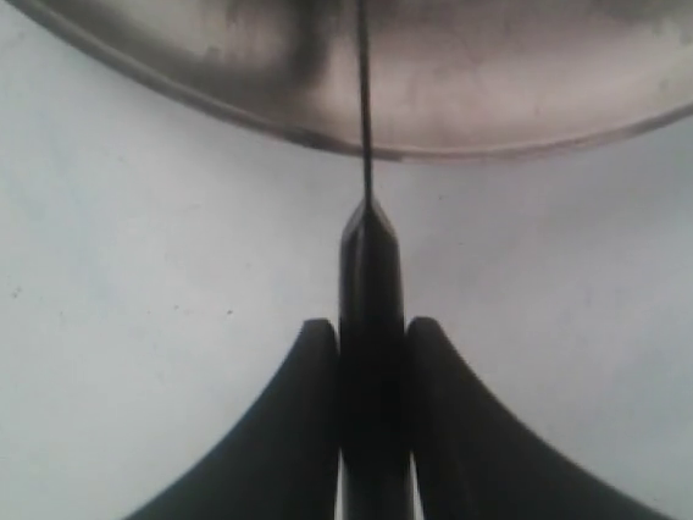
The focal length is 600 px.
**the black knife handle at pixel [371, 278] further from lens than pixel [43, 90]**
nope

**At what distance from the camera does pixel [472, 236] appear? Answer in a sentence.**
In camera coordinates, pixel [472, 236] has a depth of 17.1cm.

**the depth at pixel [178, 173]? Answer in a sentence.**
Measured from the camera, pixel [178, 173] is 15.5cm away.

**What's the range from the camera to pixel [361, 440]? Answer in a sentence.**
Pixel [361, 440] appears at a camera distance of 10.9cm.

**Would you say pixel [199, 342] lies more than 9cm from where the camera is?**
yep

